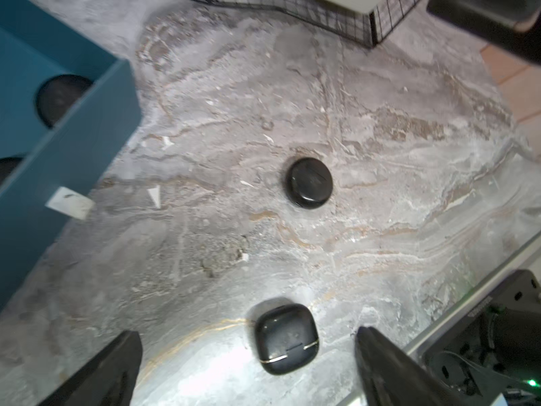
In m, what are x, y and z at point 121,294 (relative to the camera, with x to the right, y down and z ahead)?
(-0.114, 0.066, 0.162)

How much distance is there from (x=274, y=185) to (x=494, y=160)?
341mm

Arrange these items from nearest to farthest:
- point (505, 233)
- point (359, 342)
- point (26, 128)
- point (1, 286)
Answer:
point (359, 342) → point (1, 286) → point (26, 128) → point (505, 233)

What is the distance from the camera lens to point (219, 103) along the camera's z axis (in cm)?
22.5

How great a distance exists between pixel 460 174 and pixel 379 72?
0.163 m

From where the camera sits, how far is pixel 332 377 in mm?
205

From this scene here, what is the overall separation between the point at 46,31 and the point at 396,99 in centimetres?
36.2

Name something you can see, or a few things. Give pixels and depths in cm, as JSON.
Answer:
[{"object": "open drawer", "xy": [17, 219], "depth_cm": 11.0}, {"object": "counter", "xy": [210, 105], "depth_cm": 22.2}]

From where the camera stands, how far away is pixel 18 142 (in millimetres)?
158

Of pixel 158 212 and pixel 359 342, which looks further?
pixel 158 212

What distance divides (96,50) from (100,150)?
2.44 inches

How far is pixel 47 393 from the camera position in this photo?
0.441 ft

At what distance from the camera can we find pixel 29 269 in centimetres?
14.2

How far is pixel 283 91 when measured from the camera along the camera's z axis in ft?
0.838

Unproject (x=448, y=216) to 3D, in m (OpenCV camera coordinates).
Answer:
(0.215, 0.016, 0.300)

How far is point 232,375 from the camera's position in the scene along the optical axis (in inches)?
6.96

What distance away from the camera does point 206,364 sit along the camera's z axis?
6.77 inches

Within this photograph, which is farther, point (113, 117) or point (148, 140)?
point (148, 140)
